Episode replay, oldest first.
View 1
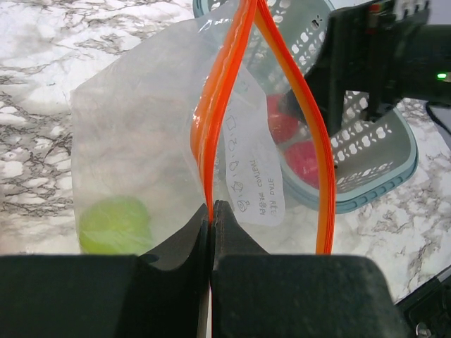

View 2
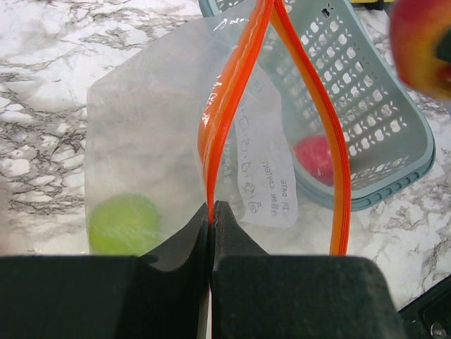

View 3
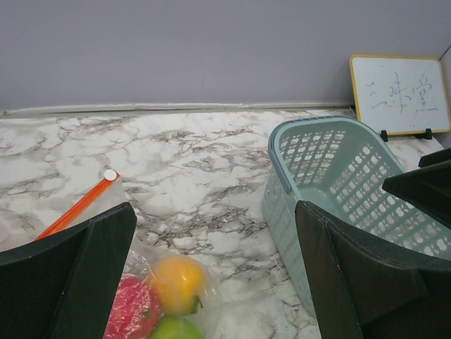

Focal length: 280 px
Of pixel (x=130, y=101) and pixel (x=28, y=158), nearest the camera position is pixel (x=28, y=158).
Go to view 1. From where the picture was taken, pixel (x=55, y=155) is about 13.6 inches away.
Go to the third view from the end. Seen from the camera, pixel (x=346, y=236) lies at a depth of 17.6 inches.
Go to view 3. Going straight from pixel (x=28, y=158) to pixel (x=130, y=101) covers 9.9 inches.
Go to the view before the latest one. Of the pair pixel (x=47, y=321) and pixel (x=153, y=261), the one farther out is pixel (x=153, y=261).
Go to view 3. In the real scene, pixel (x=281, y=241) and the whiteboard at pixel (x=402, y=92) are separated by 22.4 inches, point to point.
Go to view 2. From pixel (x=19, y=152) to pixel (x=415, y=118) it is 18.3 inches.
